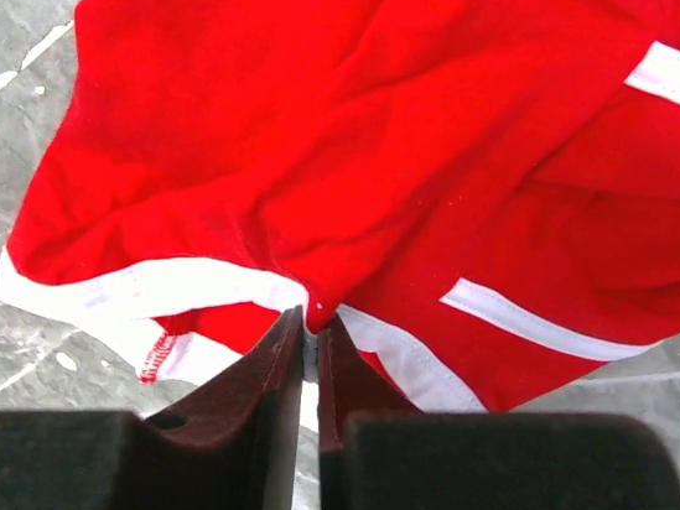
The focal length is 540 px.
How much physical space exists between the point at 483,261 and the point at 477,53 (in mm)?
53

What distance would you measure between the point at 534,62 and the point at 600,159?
2.7 centimetres

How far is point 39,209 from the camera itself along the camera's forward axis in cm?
15.6

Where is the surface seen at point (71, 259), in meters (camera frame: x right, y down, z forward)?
(-0.078, 0.001, 0.155)

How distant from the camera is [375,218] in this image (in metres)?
0.118

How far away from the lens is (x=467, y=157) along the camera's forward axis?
11.4 centimetres

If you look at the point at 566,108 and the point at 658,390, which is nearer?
the point at 566,108

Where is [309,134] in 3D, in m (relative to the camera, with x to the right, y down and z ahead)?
(-0.007, -0.025, 0.113)

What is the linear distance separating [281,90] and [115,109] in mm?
40

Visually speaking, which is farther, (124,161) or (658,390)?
(658,390)

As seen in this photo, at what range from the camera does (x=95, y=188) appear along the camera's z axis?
6.01 inches

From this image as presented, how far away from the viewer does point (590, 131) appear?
114 millimetres

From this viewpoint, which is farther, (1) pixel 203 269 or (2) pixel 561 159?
(1) pixel 203 269

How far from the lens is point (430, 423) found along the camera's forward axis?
3.3cm

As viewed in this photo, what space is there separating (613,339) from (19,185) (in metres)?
0.187

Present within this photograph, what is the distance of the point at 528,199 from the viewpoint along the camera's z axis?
13.0 centimetres

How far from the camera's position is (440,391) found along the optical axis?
0.536 feet

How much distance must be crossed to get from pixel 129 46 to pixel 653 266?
13.5 centimetres

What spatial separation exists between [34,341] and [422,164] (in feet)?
0.532

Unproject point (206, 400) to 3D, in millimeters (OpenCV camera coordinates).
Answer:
(-21, 23, 83)

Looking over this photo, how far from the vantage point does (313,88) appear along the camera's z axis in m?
0.111

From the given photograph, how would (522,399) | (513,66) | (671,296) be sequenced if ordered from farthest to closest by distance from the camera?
(522,399), (671,296), (513,66)

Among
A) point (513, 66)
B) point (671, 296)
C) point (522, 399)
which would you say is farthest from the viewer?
point (522, 399)
